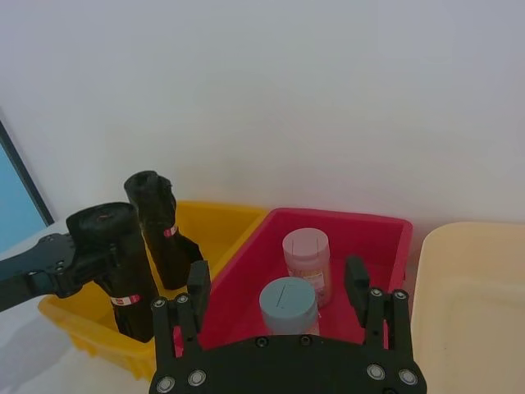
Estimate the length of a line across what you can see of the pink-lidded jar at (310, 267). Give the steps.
Actual size: about 4.4 cm
Endpoints: (287, 270), (329, 265)
Size in pixels = sqrt((329 - 287)^2 + (270 - 265)^2) = 42 px
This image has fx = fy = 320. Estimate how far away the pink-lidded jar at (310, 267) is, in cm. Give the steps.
Depth = focal length * actual size / size in pixels = 320 * 4.4 / 42 = 33.5 cm
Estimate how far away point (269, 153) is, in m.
0.419
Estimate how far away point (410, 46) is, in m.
0.292
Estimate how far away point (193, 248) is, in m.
0.435
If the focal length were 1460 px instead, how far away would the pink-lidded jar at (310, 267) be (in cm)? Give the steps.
Depth = focal length * actual size / size in pixels = 1460 * 4.4 / 42 = 153.0 cm
